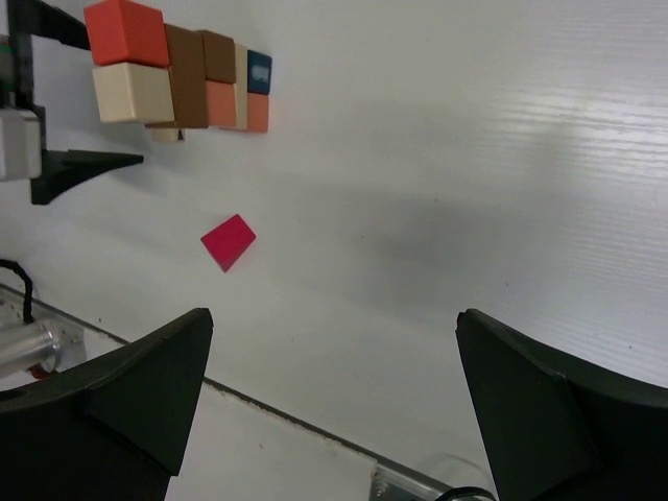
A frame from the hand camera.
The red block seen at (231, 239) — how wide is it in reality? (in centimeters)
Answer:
4.2 cm.
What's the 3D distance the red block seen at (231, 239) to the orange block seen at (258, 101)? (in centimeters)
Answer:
12.2 cm.
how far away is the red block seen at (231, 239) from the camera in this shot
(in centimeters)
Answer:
37.2 cm.
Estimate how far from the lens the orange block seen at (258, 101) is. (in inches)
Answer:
12.8 in.
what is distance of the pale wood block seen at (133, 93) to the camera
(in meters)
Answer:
0.223 m.
